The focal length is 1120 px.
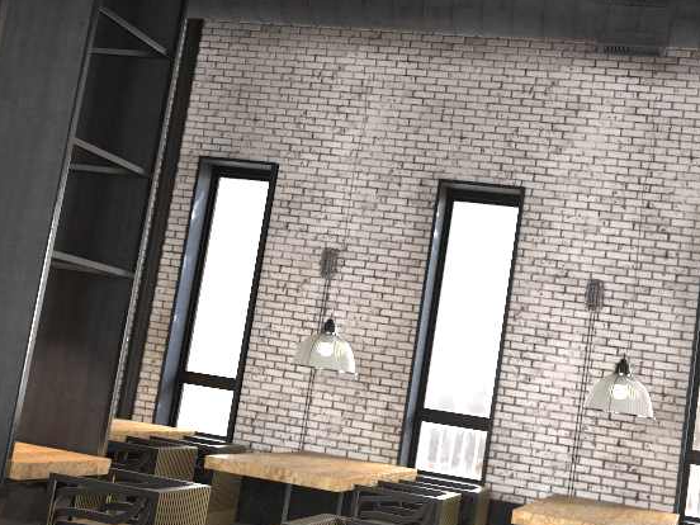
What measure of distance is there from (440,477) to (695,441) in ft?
7.41

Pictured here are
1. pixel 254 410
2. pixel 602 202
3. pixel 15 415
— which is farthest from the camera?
pixel 254 410

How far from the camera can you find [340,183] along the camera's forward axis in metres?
10.6

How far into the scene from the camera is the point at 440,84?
34.2ft

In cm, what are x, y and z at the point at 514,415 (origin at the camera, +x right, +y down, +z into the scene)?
(143, 133, 976)

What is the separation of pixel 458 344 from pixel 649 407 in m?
2.62

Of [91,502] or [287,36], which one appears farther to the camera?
[287,36]

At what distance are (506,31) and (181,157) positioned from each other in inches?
150

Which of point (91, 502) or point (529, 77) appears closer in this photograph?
point (91, 502)

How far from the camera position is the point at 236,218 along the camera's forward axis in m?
11.2

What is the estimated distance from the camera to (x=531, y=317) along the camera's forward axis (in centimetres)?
984

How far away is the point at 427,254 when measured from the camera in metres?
10.1

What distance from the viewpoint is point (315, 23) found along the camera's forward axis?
936cm

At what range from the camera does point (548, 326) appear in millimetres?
9792

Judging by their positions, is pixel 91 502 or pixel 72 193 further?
pixel 91 502

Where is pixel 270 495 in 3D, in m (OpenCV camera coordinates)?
(-0.71, 2.11, 10.30)

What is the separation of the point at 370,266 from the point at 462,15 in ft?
8.65

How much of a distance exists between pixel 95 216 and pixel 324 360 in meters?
2.30

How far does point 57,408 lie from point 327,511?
3750 millimetres

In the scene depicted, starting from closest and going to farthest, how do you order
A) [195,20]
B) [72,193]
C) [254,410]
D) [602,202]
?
1. [72,193]
2. [602,202]
3. [254,410]
4. [195,20]

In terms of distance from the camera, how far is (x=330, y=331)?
8818mm

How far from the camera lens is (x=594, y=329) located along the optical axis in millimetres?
9652

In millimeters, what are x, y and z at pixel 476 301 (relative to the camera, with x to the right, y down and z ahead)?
(1165, 356, 10326)
